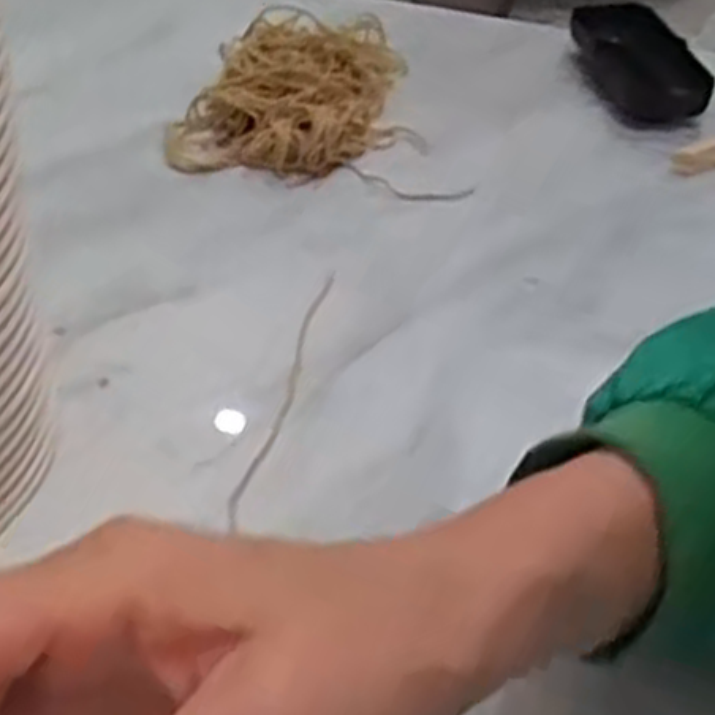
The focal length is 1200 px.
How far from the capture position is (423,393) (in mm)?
503

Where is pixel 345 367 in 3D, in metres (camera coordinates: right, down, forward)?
(-0.005, 0.004, 0.508)

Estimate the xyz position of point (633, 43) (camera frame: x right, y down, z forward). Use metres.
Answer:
(0.162, -0.185, 0.710)

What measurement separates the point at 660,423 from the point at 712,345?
39 mm

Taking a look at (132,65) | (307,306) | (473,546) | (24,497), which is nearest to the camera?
(473,546)

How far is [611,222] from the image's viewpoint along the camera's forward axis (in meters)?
0.600

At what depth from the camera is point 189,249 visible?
56.7cm

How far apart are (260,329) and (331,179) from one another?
12.2cm

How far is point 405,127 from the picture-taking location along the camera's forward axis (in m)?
0.656

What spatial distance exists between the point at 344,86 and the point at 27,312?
0.291 m

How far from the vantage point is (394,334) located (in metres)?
0.526

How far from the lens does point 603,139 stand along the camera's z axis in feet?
2.125

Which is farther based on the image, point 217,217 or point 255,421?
point 217,217

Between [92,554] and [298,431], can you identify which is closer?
[92,554]

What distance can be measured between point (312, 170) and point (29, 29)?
0.888 ft

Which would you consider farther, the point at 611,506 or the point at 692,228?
the point at 692,228

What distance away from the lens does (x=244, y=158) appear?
622 millimetres

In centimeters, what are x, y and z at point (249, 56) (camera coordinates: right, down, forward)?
(-5.9, -16.4, 64.2)

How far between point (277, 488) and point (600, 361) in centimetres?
15.3

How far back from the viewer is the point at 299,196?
606 millimetres

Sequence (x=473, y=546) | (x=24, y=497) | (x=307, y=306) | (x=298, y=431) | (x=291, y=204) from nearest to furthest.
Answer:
(x=473, y=546) < (x=24, y=497) < (x=298, y=431) < (x=307, y=306) < (x=291, y=204)

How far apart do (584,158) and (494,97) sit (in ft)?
0.257

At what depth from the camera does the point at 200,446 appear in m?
0.478
